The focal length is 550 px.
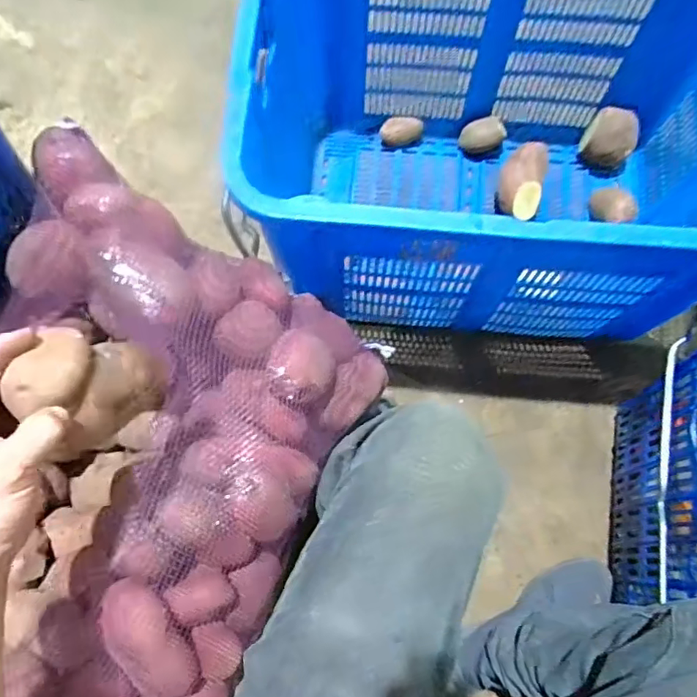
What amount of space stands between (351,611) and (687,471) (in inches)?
20.24

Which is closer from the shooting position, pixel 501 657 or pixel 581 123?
pixel 501 657

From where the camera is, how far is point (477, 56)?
0.986 metres

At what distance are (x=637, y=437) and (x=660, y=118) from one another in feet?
1.754

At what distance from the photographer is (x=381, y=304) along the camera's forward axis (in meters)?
0.950

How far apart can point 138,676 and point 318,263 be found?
648 mm

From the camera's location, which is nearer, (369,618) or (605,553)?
(369,618)

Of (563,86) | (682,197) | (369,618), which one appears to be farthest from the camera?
(563,86)

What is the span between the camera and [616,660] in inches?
18.19

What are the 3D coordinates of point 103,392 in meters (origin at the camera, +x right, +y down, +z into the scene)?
(-0.190, 0.038, 0.416)

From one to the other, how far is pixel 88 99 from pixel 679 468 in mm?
1211

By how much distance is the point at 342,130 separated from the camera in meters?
1.061

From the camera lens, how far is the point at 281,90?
962 mm

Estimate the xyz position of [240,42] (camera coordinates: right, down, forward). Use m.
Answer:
(-0.128, -0.342, 0.706)

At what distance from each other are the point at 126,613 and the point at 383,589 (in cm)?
25.8

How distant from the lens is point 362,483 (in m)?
0.391

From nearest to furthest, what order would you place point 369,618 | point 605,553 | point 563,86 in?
1. point 369,618
2. point 605,553
3. point 563,86

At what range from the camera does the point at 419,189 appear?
1.066 meters

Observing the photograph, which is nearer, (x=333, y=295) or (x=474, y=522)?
(x=474, y=522)

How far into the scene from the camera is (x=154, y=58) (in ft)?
3.976

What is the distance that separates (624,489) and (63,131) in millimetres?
863

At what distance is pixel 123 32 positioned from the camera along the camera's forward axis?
4.051ft

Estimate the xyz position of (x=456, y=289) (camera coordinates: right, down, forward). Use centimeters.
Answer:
(17.3, -8.3, 92.5)
